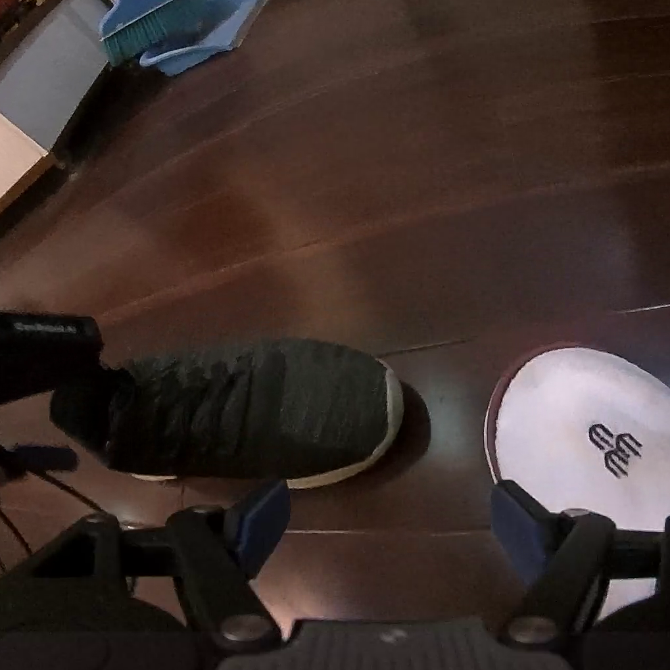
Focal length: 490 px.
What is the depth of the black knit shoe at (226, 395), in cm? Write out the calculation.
Physical span: about 8.4 cm
Endpoints: (226, 348), (226, 477)
Span in pixels = 477 - 348 = 129 px
Depth = focal length * physical span / span in pixels = 490 * 8.4 / 129 = 31.9 cm
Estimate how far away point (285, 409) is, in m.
0.296
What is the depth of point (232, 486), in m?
0.344
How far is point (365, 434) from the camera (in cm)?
28.5
